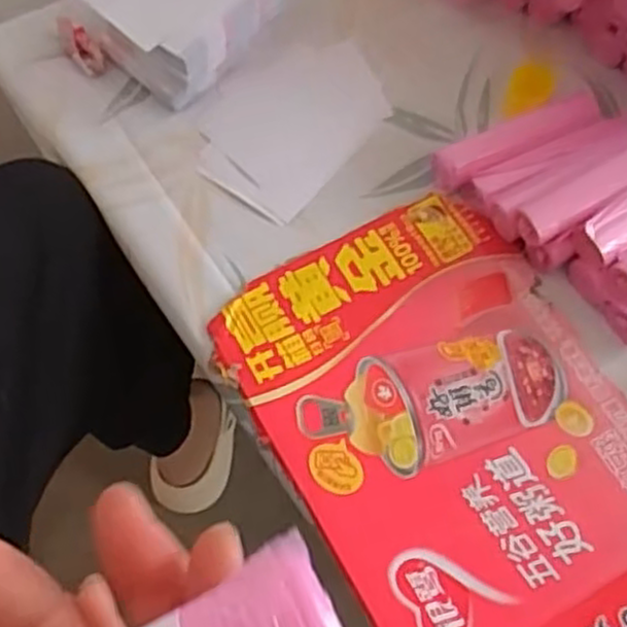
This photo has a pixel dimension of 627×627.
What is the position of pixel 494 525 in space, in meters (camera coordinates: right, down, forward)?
(0.104, 0.122, 0.446)

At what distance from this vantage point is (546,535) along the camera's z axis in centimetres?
44.2

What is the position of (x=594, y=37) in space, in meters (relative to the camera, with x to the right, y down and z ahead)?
(0.203, -0.199, 0.580)

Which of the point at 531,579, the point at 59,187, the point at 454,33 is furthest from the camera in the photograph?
the point at 454,33

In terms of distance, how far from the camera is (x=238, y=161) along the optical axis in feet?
1.837

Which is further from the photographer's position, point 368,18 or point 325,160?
point 368,18

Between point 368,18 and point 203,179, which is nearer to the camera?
point 203,179

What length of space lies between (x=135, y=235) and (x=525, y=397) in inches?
10.92

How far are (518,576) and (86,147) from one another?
1.316ft

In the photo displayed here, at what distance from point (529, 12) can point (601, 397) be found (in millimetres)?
302

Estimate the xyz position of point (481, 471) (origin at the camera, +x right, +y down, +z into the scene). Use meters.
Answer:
(0.099, 0.093, 0.460)

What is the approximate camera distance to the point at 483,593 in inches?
16.88

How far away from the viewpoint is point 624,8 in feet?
1.699

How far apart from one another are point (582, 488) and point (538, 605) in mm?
73

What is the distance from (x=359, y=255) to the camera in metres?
0.522

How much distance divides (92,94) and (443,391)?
1.099ft

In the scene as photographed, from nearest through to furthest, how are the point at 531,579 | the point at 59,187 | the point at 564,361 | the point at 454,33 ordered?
1. the point at 531,579
2. the point at 564,361
3. the point at 59,187
4. the point at 454,33

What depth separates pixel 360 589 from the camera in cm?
43.2

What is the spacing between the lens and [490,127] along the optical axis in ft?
1.810

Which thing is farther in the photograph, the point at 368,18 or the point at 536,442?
the point at 368,18

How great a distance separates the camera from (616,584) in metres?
0.427

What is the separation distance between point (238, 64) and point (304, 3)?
0.245ft

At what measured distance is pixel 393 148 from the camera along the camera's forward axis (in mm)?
560
